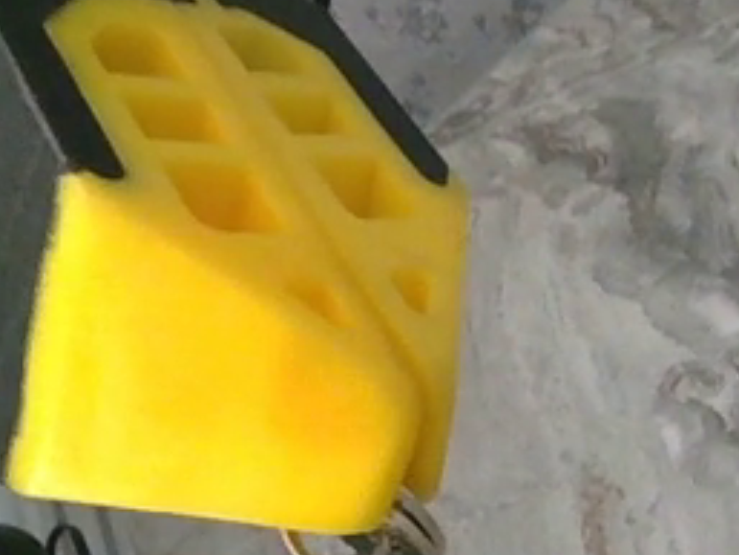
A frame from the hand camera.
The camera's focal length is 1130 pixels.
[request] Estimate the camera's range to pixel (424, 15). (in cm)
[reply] around 81.4 cm
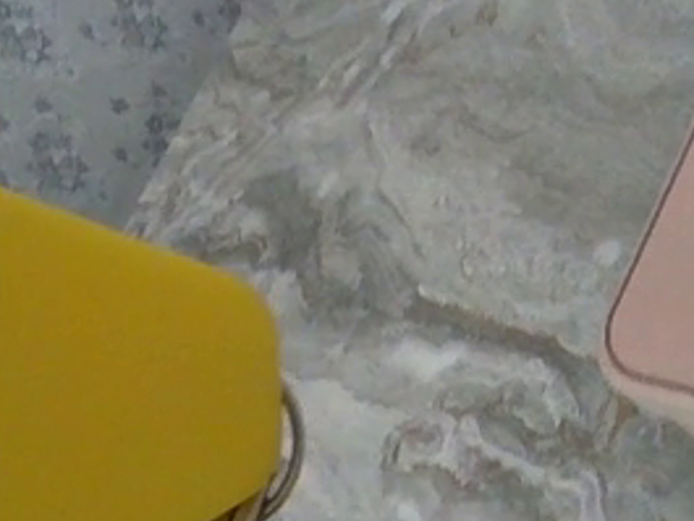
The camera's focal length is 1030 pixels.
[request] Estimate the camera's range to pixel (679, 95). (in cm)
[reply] around 37.5 cm
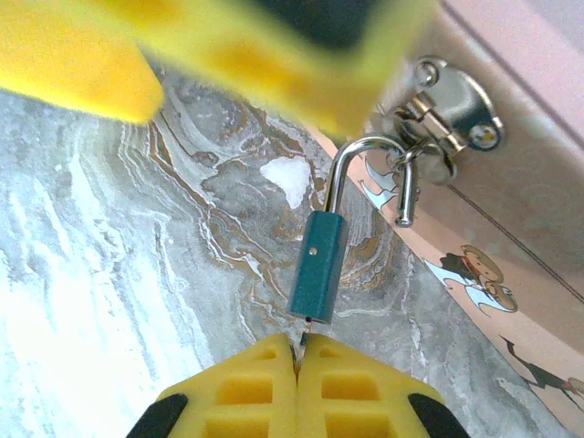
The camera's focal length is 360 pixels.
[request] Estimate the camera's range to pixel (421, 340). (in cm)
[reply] around 13.2 cm
